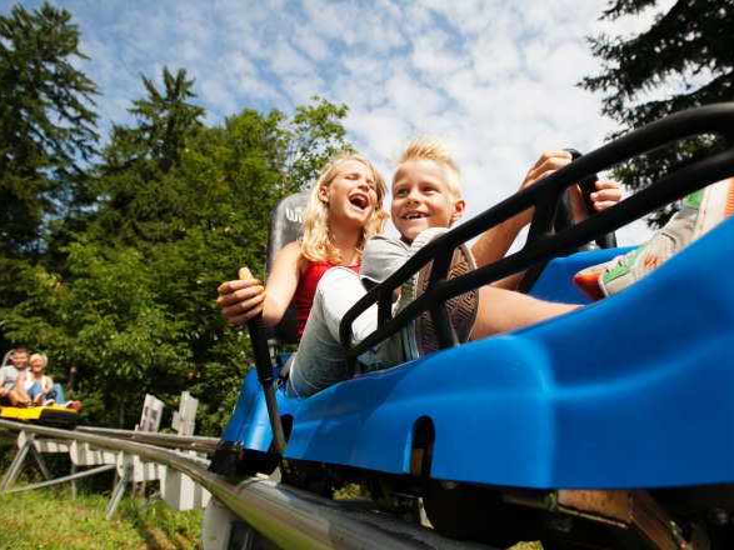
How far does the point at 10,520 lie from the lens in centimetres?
437

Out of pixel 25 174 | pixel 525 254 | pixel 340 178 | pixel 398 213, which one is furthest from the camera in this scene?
pixel 25 174

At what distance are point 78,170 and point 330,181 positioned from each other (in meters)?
26.8

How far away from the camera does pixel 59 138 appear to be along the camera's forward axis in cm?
2501

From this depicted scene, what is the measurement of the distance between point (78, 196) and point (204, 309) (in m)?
13.8

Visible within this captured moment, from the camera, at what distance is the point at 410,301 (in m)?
1.22

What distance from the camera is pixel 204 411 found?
14.5 meters

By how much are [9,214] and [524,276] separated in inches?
1044

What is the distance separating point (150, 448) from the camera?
3.89m

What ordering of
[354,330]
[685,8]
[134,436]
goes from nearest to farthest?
[354,330] < [134,436] < [685,8]

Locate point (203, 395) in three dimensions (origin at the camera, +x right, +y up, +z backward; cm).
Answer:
(-431, -319, -1570)

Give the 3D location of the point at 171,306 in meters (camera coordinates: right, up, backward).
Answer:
(-5.57, -0.91, -17.04)

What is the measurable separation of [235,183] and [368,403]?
14.5 m

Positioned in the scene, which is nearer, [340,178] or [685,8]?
[340,178]

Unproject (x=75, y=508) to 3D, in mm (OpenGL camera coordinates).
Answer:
(-2716, -2178, -5589)

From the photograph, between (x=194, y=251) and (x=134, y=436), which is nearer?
(x=134, y=436)

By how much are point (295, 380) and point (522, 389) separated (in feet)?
3.98

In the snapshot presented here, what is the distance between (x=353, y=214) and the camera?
2743 millimetres

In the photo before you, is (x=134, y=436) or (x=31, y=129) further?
(x=31, y=129)

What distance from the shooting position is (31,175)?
946 inches

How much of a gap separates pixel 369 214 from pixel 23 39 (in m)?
27.9

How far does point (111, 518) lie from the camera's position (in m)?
5.23

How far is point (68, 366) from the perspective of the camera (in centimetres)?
1751
